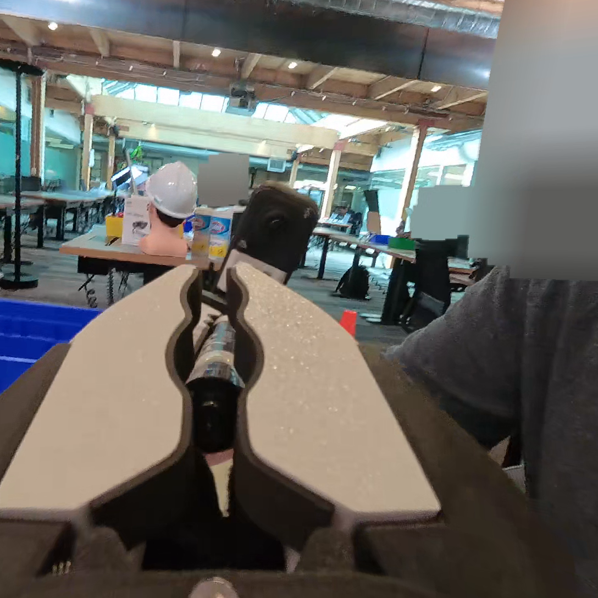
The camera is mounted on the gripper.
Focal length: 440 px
the spot at pixel (441, 435) range from camera: 3.2 in
Distance (the spot at pixel (256, 50), the spot at pixel (243, 426)): 181.6 in
camera proximity the spot at pixel (15, 277) vs the spot at pixel (109, 477): The spot at pixel (109, 477)
